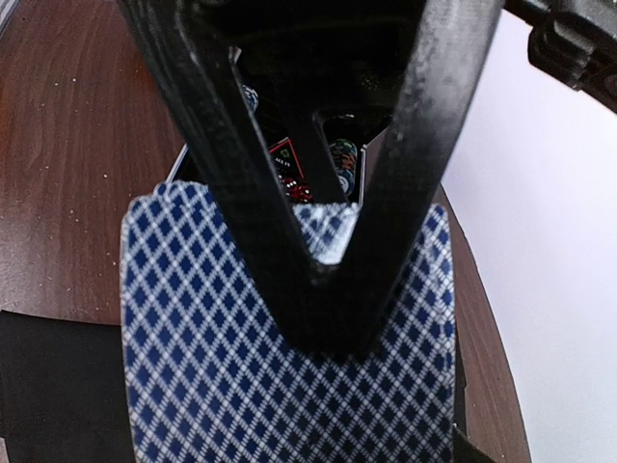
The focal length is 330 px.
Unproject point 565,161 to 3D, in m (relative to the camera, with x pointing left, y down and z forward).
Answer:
(-0.391, -0.105, 0.395)

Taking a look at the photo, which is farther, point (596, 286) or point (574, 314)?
point (574, 314)

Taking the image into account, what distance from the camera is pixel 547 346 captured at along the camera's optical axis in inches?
16.77

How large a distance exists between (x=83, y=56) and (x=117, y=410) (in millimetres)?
385

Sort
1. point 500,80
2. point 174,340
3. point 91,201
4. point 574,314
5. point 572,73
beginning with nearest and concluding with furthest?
point 174,340 < point 572,73 < point 91,201 < point 574,314 < point 500,80

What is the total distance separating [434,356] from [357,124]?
0.394 m

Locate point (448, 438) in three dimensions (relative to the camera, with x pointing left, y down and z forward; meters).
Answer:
(-0.027, 0.042, 0.053)

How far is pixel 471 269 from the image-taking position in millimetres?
515

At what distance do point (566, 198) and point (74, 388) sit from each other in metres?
0.631

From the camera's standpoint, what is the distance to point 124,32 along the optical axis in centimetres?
33.9

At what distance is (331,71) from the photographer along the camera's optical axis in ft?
0.347

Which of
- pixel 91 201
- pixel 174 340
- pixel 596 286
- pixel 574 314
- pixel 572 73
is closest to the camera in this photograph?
pixel 174 340

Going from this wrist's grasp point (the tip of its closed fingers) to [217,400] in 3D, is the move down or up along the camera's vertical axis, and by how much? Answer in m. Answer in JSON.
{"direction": "up", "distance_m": 0.025}

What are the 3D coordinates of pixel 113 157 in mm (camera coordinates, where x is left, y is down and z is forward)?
(195, -70, 273)

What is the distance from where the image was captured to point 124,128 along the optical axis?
29.2 centimetres

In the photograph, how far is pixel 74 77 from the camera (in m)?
0.277

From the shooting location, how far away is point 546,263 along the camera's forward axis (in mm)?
433

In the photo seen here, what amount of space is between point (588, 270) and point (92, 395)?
0.618 metres

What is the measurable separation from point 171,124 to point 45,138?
13.9 cm

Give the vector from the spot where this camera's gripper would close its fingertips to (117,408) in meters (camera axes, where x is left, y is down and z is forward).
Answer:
(0.148, 0.079, 0.097)

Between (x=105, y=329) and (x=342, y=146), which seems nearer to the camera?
(x=105, y=329)

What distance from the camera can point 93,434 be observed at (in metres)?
0.169

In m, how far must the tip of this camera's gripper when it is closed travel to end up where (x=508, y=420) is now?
0.533

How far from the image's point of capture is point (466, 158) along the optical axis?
0.540m

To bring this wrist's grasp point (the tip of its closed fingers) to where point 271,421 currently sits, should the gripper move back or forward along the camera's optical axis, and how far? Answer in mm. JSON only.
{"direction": "back", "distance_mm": 41}

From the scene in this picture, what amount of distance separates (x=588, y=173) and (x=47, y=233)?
0.663 meters

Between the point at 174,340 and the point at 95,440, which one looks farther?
the point at 95,440
